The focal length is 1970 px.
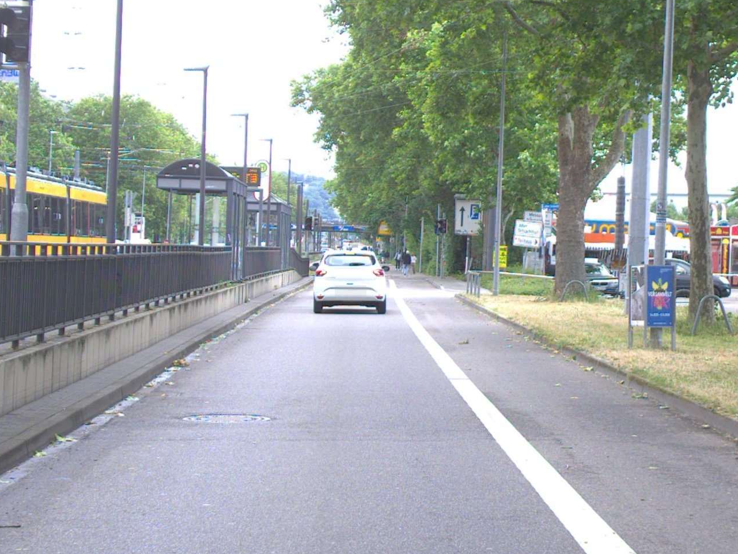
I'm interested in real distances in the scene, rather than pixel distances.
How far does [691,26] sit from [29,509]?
21.7 m

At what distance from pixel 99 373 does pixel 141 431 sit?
395 cm

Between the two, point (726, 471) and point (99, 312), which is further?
point (99, 312)

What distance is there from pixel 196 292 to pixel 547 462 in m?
19.7

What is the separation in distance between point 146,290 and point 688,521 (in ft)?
50.9

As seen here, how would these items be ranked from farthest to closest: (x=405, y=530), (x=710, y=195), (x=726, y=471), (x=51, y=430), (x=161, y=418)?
(x=710, y=195) > (x=161, y=418) > (x=51, y=430) > (x=726, y=471) > (x=405, y=530)

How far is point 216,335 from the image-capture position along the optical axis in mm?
32032

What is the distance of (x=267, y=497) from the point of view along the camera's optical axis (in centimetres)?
1226

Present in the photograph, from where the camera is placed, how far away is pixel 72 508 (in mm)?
11714

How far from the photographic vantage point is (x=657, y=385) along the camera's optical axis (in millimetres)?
21697

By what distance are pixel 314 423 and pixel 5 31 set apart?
486cm

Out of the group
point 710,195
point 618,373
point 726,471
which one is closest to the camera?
point 726,471

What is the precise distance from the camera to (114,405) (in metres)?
18.3

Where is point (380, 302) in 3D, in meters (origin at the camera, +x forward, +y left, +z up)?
(46.87, -0.28, -0.61)

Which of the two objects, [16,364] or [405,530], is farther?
[16,364]

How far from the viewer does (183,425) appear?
17.5m

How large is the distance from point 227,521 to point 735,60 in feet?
84.8

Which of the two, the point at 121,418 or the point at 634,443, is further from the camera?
the point at 121,418

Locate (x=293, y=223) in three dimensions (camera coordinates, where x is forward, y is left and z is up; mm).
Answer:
(72692, 2784, 1959)

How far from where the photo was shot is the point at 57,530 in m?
10.8

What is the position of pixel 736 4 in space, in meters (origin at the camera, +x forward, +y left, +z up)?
(38.42, -7.17, 5.28)

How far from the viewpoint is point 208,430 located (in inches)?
670

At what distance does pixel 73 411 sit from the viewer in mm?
16937
